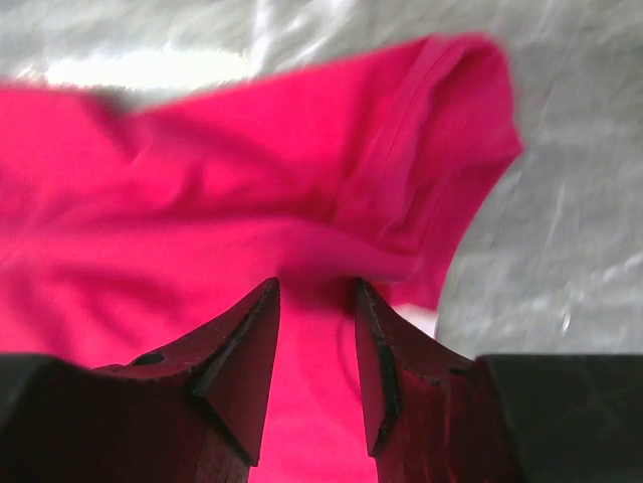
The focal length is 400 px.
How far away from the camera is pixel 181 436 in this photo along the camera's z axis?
5.9 cm

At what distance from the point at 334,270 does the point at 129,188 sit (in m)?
0.09

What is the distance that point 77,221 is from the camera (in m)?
0.17

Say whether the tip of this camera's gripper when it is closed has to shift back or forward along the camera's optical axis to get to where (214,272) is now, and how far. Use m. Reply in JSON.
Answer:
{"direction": "forward", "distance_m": 0.030}

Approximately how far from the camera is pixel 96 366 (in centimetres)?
20.0

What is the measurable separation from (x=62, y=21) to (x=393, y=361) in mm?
171

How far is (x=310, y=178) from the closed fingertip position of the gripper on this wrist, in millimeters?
47

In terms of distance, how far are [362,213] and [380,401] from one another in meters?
0.10

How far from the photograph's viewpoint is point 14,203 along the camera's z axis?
167 mm

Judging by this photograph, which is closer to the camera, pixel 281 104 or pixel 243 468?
pixel 243 468

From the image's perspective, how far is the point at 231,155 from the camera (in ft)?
0.53

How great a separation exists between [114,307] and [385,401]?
16.5cm

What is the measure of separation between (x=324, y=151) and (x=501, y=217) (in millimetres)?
86

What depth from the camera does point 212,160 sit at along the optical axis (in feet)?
0.52

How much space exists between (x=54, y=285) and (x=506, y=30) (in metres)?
0.23

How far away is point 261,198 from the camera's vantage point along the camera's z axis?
16.8 centimetres

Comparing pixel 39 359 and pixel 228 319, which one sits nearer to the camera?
pixel 39 359

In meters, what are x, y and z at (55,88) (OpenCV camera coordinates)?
(-0.110, -0.061, 0.157)

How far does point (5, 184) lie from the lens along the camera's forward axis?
0.16 metres

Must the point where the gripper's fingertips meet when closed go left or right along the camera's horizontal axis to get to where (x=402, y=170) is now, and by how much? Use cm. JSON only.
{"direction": "right", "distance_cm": 3.4}

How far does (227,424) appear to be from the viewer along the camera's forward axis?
0.08 meters

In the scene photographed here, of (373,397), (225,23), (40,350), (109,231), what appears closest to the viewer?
(373,397)

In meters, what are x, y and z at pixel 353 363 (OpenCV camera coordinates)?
(0.012, 0.065, 0.206)

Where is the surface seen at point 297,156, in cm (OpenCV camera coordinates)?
(-1.3, -3.4, 16.4)

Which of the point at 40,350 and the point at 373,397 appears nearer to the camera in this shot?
the point at 373,397

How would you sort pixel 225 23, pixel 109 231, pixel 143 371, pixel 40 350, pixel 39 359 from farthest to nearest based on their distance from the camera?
pixel 40 350 → pixel 109 231 → pixel 225 23 → pixel 143 371 → pixel 39 359

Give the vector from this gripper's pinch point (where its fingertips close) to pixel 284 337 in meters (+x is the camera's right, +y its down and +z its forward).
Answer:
(-0.017, 0.031, 0.048)
